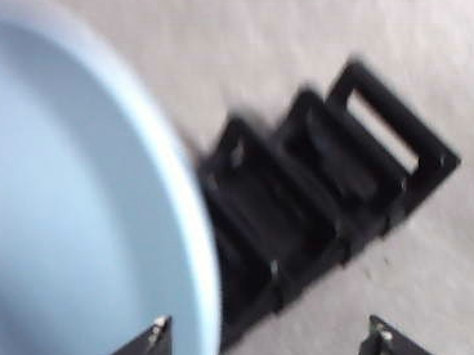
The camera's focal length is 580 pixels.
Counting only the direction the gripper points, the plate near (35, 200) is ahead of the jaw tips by 0.132 metres.
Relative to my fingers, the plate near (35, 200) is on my left.
